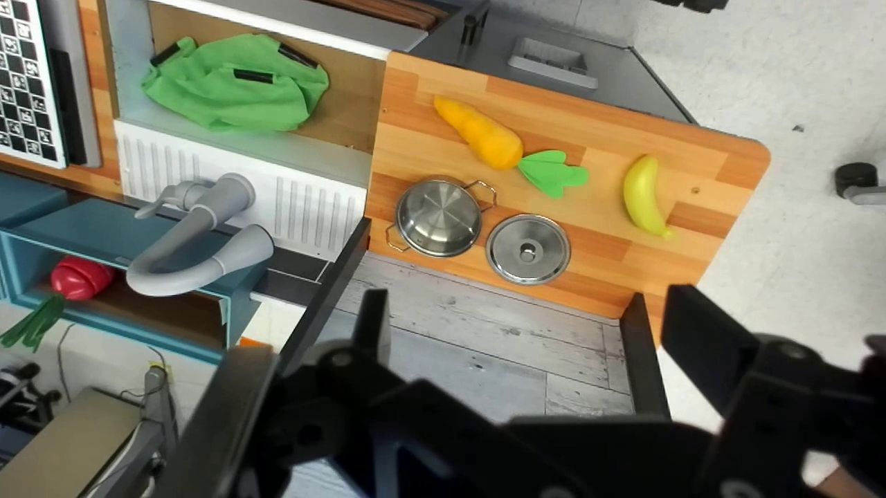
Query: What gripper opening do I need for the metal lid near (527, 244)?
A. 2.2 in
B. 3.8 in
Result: B
